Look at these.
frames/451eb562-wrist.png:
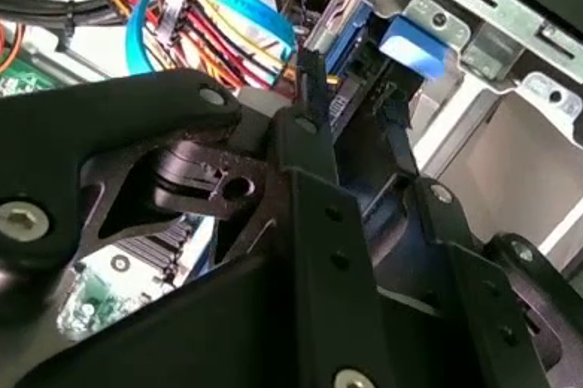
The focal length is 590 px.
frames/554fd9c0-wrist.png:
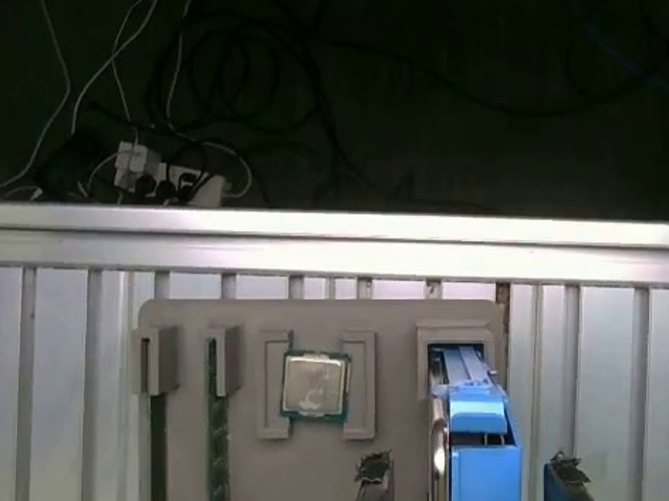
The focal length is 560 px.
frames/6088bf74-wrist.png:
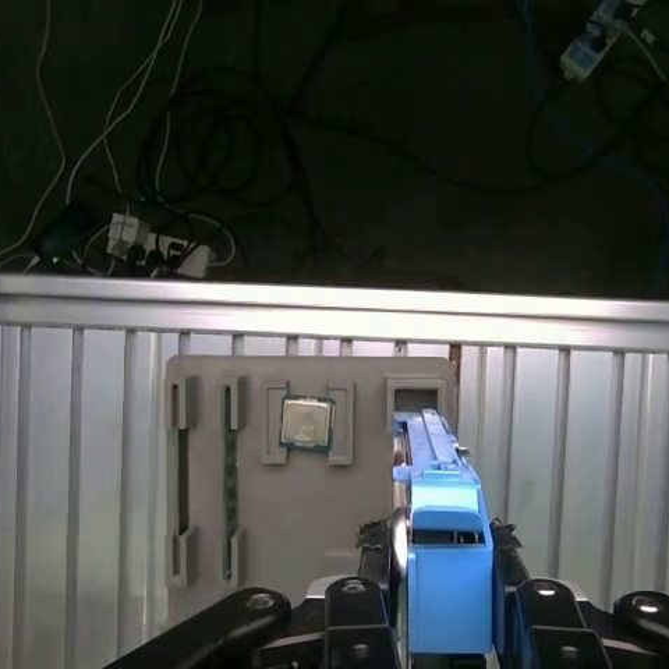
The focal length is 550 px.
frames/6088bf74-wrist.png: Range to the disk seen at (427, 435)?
199 millimetres
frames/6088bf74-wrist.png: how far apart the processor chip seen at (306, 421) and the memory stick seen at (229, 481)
67 millimetres
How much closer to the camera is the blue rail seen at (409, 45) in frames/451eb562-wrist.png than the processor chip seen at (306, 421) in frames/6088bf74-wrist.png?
236 millimetres
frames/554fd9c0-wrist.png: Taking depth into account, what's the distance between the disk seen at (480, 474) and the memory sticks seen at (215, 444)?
188 millimetres
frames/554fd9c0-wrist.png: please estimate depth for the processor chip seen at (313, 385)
303 millimetres
